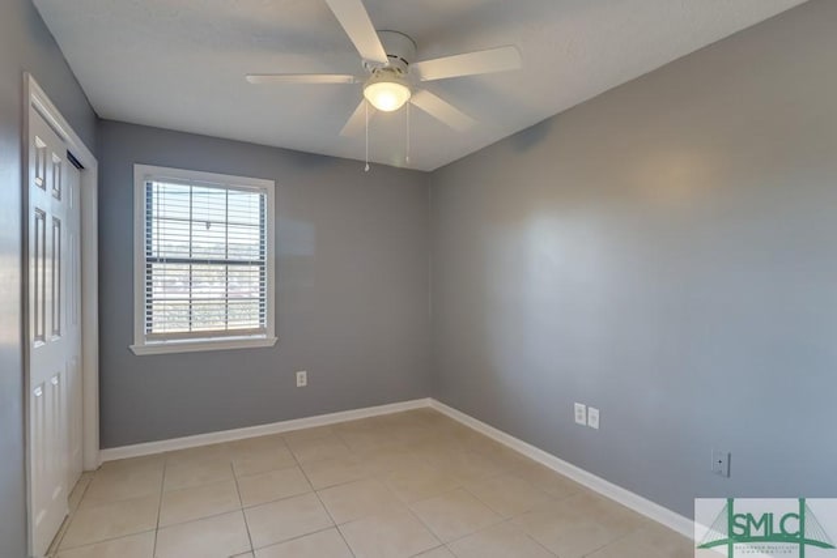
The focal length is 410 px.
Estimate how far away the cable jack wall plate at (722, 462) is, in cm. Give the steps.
Opposite edges: (721, 451), (721, 476)
Real size ≈ 12.0 cm
Apparent size = 476 − 451 = 25 px
Distance from the camera = focal length × real size / apparent size = 410 × 12.0 / 25 = 196.8 cm
